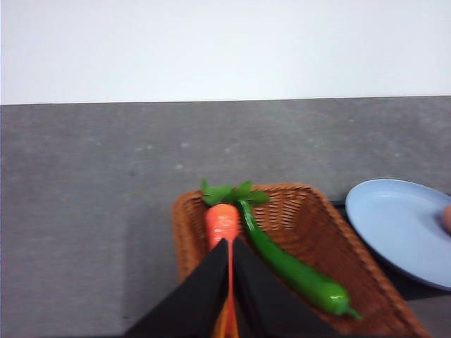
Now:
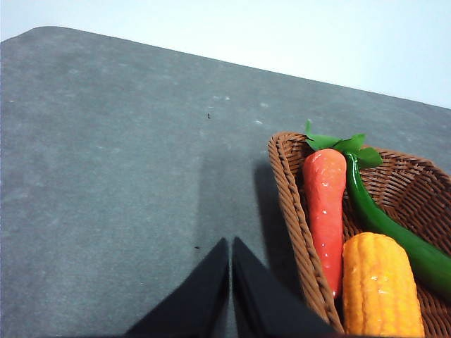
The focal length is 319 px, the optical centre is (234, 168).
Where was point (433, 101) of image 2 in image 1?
[343, 94]
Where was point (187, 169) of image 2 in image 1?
[114, 239]
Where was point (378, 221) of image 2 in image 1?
[269, 253]
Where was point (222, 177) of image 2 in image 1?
[145, 238]
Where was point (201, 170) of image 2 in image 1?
[127, 237]
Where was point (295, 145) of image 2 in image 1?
[197, 201]
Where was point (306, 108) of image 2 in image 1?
[224, 137]
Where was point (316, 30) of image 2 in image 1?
[223, 58]
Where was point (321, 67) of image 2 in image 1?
[237, 88]
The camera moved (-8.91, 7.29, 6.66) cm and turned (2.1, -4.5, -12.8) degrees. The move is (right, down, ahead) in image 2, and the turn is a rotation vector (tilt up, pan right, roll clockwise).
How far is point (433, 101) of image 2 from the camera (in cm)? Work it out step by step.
In image 1: (343, 94)
Lens distortion: small
Corrected for the turn = (343, 94) rotated by (-2.1, 4.5, 12.8) degrees = (384, 133)
Parallax in x = 384 - 433 = -49 px
Pixels from centre = 384 - 234 = 150 px
Depth = (focal length * move right - pixels from centre * move ahead) / parallax = (319 * (-8.91) - 150 * 6.66) / (-49) = (-2842.29 - 999) / (-49) = -3841.29 / (-49) = 78.4 cm
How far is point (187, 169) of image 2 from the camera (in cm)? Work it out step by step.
In image 1: (114, 239)
Lens distortion: small
Corrected for the turn = (114, 239) rotated by (-2.1, 4.5, 12.8) degrees = (127, 224)
Parallax in x = 127 - 187 = -60 px
Pixels from centre = 127 - 234 = -107 px
Depth = (focal length * move right - pixels from centre * move ahead) / parallax = (319 * (-8.91) - (-107) * 6.66) / (-60) = (-2842.29 - (-712.62)) / (-60) = -2129.67 / (-60) = 35.5 cm
